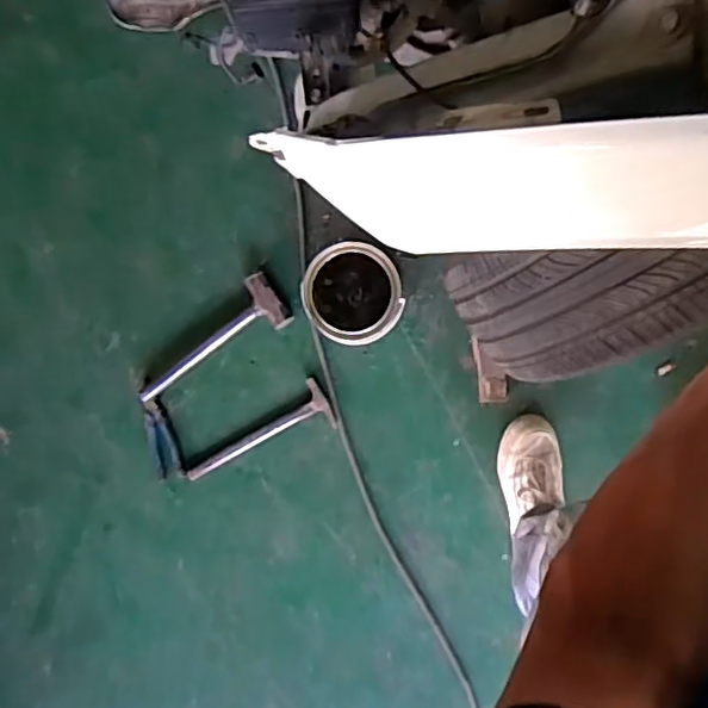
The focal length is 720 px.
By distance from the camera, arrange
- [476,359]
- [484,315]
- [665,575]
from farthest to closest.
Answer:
[476,359], [484,315], [665,575]

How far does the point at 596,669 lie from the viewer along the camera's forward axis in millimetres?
313

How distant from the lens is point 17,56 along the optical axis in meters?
1.409

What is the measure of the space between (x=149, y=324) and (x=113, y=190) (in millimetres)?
265

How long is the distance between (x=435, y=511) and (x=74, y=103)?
3.432 feet

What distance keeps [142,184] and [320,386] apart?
0.508 meters

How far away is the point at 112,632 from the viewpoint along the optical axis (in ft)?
4.534

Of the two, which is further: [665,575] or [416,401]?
[416,401]

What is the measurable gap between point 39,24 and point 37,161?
0.859ft

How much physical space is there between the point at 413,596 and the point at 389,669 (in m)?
0.143

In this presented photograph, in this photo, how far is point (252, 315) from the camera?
52.15 inches

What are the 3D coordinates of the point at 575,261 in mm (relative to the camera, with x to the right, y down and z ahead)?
(230, -96, 750)

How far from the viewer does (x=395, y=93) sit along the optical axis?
2.048 feet

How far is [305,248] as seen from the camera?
1.341 metres

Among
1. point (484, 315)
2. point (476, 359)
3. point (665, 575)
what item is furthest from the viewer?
point (476, 359)

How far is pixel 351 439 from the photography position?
134.4cm

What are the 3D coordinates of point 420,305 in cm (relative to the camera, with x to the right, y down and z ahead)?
(12.3, -9.0, 134.1)

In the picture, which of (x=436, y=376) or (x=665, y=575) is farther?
(x=436, y=376)

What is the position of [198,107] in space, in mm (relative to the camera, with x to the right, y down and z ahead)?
(-290, -459, 1346)

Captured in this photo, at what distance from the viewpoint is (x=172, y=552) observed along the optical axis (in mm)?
1374

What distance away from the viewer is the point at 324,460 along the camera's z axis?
134.6 centimetres
